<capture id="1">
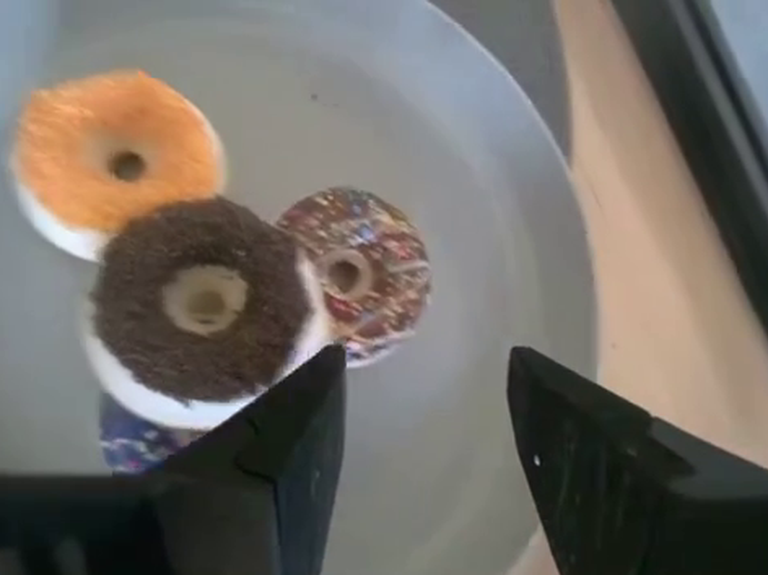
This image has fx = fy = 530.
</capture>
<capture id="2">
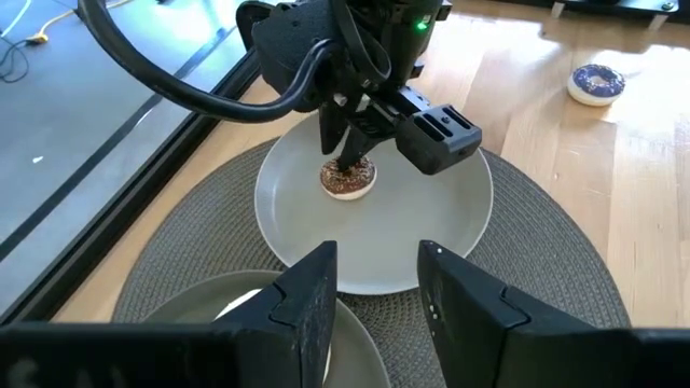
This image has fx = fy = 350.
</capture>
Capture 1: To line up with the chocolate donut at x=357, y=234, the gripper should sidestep left.
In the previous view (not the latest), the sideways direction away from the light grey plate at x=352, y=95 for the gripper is right.
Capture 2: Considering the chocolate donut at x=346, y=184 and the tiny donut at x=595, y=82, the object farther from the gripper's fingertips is the tiny donut.
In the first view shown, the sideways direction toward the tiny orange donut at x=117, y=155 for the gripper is left.
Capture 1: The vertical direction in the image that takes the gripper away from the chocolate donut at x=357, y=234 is down.
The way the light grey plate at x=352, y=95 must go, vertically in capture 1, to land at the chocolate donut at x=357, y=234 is down.
